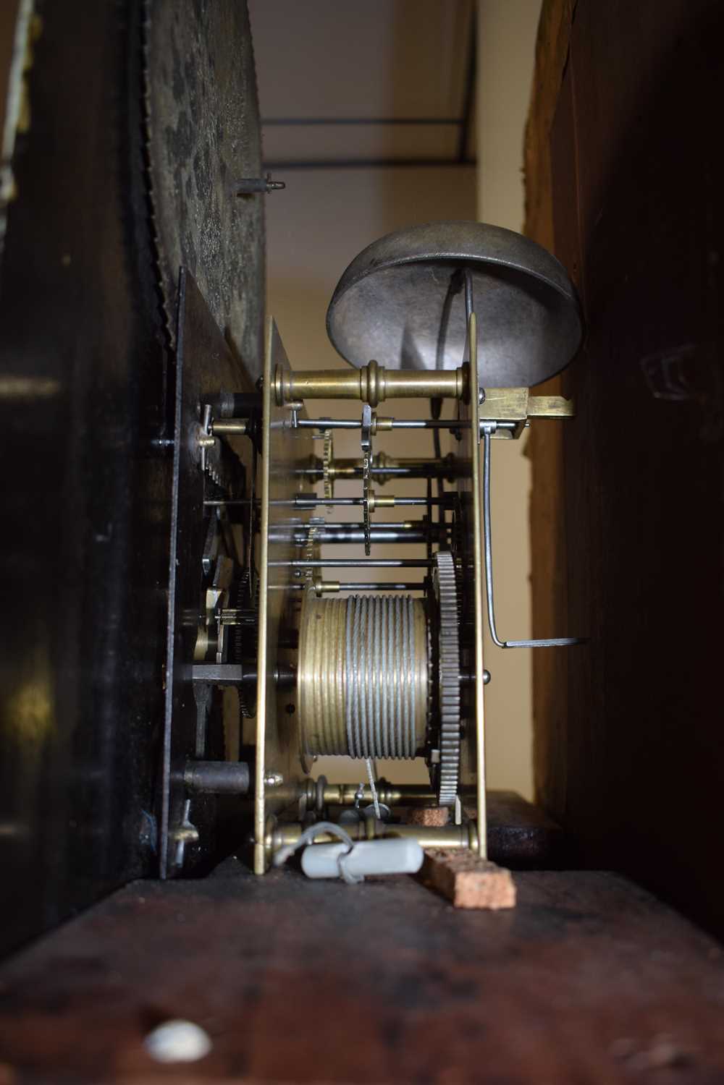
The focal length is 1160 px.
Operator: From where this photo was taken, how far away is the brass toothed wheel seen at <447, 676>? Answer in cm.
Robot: 33.6 centimeters
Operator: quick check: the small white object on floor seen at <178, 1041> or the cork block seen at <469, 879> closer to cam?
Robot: The small white object on floor
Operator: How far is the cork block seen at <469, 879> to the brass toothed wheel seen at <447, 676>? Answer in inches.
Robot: 2.6 inches
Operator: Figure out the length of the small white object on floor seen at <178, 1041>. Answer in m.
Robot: 0.013 meters
